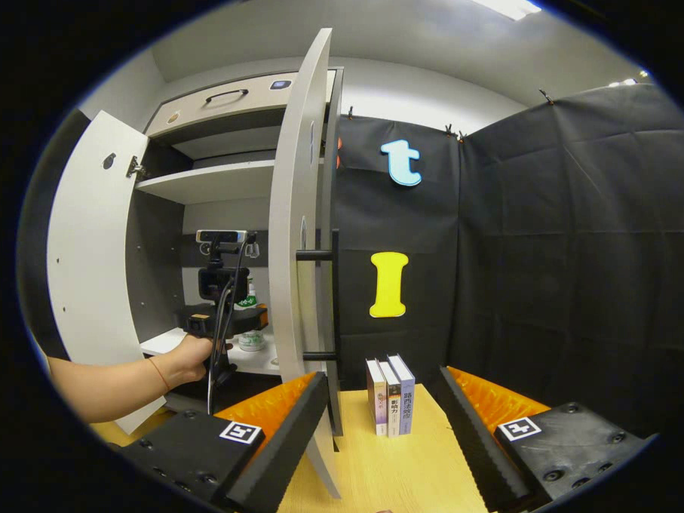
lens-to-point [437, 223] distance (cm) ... 104
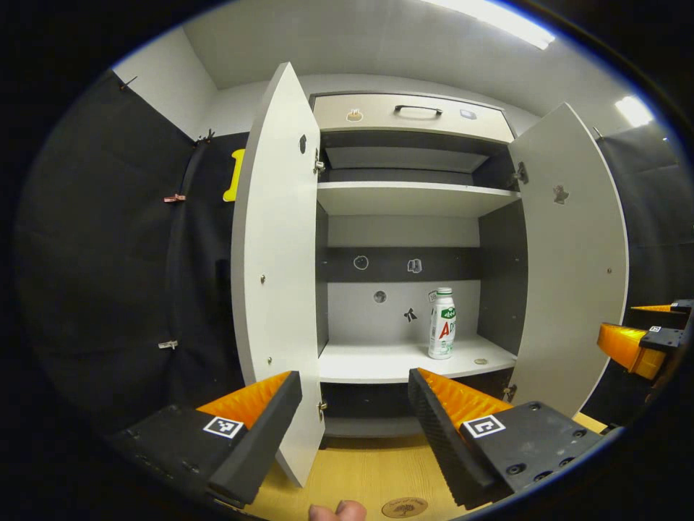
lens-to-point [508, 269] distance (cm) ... 51
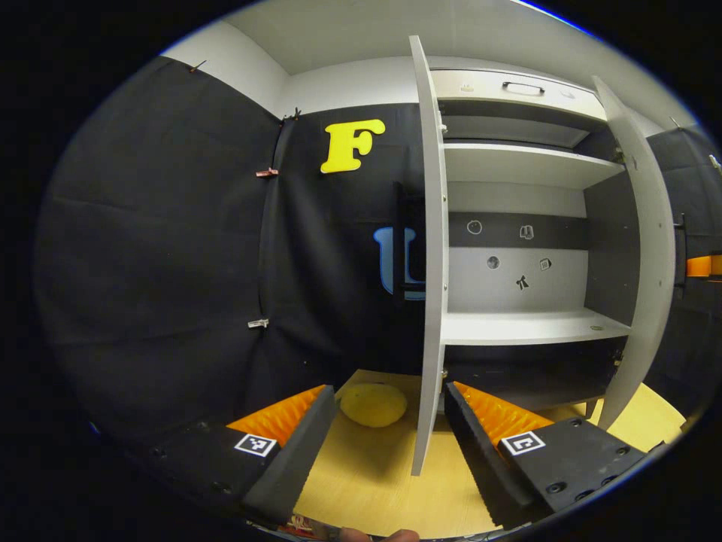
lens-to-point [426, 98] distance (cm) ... 19
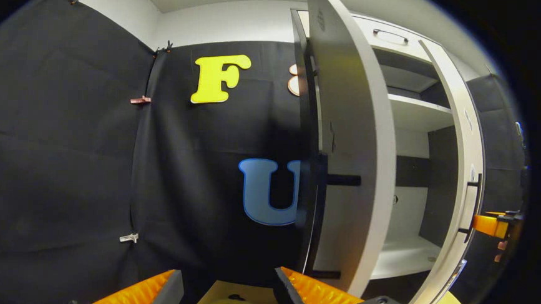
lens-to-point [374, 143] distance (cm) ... 13
